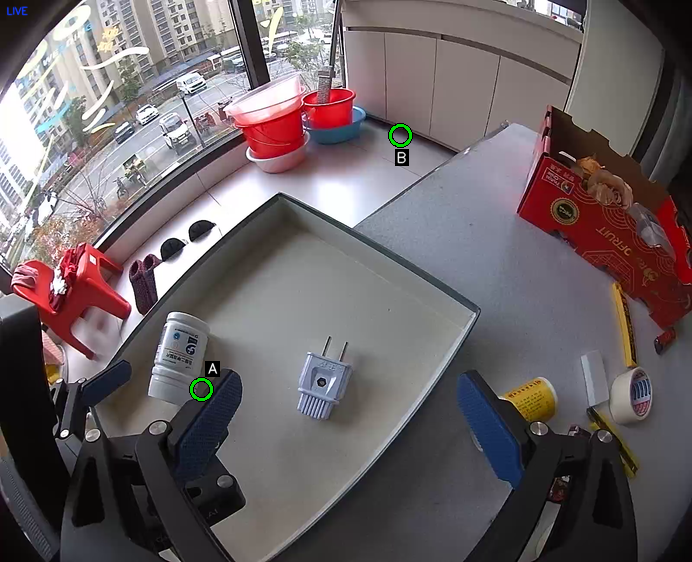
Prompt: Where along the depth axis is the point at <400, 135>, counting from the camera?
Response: 126.4 centimetres

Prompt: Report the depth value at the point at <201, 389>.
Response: 18.3 centimetres

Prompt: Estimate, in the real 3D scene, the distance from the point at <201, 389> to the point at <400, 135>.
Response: 149.7 centimetres

